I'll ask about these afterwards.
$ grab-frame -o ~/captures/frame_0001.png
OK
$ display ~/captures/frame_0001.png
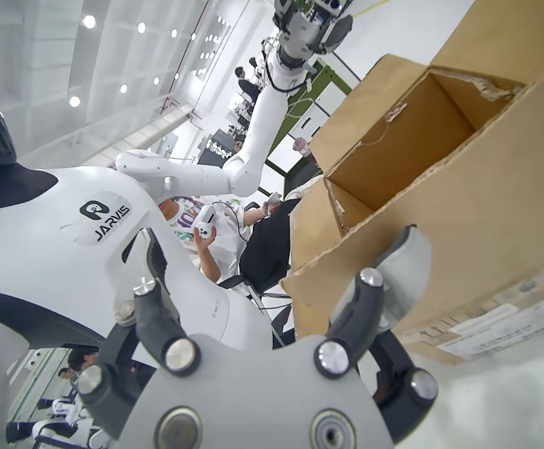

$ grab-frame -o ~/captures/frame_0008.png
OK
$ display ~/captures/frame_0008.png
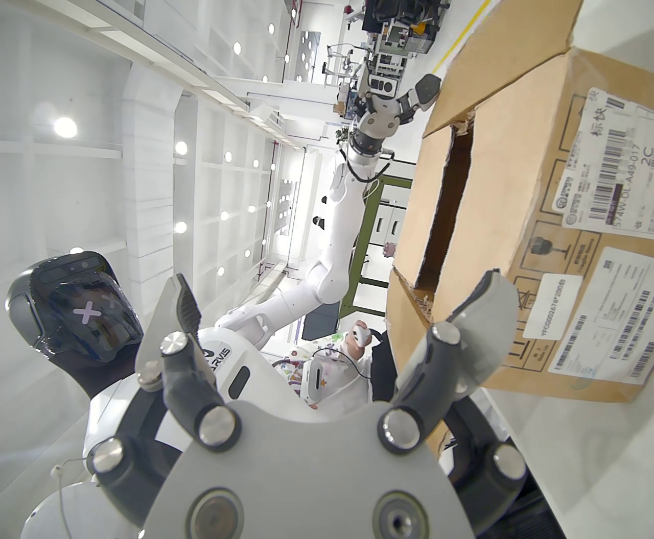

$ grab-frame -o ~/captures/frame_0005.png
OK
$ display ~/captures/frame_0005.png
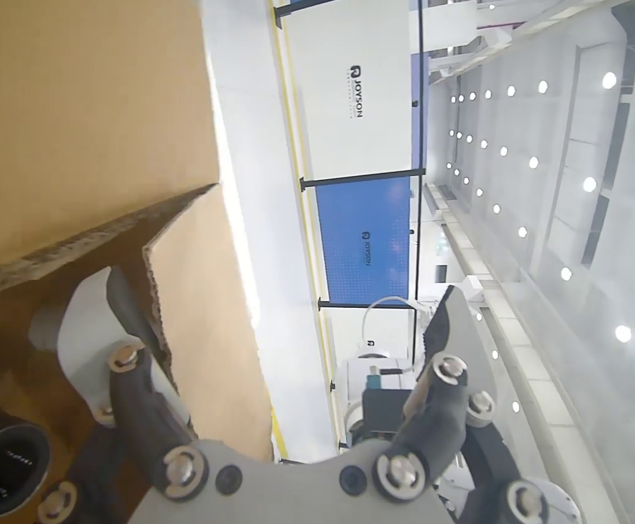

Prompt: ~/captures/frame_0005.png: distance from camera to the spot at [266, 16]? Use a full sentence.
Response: The range from the camera to the spot at [266, 16] is 73 inches.

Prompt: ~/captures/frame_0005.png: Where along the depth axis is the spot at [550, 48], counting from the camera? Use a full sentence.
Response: The spot at [550, 48] appears at a camera distance of 190 inches.

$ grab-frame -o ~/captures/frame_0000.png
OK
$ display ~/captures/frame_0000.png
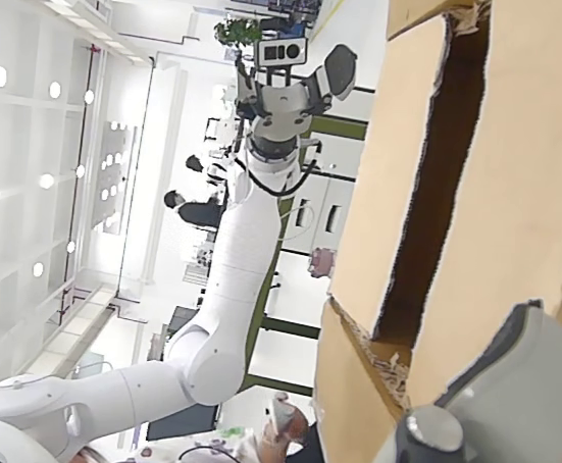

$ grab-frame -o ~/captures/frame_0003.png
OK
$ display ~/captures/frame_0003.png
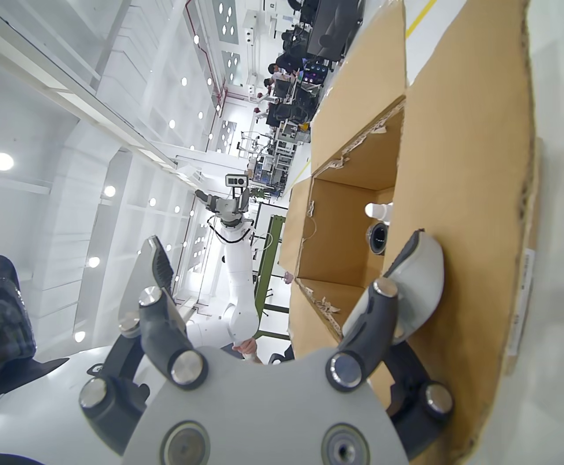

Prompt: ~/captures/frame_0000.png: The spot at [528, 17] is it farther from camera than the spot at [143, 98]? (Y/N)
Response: N.

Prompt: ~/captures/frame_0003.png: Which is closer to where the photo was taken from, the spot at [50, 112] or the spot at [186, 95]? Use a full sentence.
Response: From the camera's viewpoint, the closer of the spot at [50, 112] and the spot at [186, 95] is the spot at [50, 112].

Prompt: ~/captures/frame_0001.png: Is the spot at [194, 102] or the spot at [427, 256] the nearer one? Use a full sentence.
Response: Checking the spot at [194, 102] against the spot at [427, 256], the one with less depth is the spot at [427, 256].

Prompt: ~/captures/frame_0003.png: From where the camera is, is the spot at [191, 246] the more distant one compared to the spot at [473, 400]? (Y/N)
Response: Y.

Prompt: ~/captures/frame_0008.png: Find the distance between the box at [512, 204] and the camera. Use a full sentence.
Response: Measured from the camera, the box at [512, 204] is 6 inches away.

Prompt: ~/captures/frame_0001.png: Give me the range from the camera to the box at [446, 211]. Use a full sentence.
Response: The box at [446, 211] has a depth from the camera of 4 inches.

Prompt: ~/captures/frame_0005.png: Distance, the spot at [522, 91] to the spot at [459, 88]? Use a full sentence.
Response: In the real scene, the spot at [522, 91] and the spot at [459, 88] are separated by 60 inches, point to point.

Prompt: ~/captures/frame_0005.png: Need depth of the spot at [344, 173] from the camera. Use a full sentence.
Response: Relative to the camera, the spot at [344, 173] sits at a depth of 97 inches.

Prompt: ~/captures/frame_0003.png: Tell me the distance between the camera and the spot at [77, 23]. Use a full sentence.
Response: Seen from the camera, the spot at [77, 23] lies at a depth of 117 inches.

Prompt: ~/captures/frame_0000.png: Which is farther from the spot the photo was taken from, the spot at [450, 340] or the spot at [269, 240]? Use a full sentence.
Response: Between the spot at [269, 240] and the spot at [450, 340], the one that lies farther from the camera is the spot at [269, 240].

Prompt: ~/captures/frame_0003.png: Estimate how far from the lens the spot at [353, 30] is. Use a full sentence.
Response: The spot at [353, 30] appears at a camera distance of 81 inches.

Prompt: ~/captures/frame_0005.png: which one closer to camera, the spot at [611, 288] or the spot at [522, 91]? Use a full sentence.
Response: Depth-wise, of the spot at [611, 288] and the spot at [522, 91], the nearer is the spot at [611, 288].

